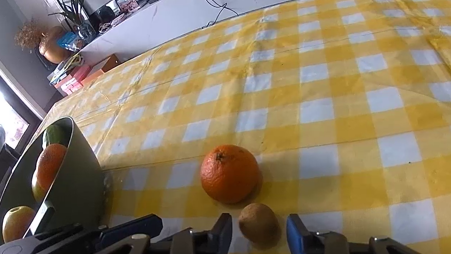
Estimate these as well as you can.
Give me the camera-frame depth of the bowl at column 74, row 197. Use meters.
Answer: roughly 0.20 m
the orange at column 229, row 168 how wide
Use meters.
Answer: roughly 0.04 m
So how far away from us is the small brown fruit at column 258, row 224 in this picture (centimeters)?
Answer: roughly 16 cm
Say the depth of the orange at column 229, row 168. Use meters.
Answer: roughly 0.18 m
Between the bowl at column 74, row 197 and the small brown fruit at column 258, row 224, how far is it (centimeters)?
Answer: roughly 17 cm
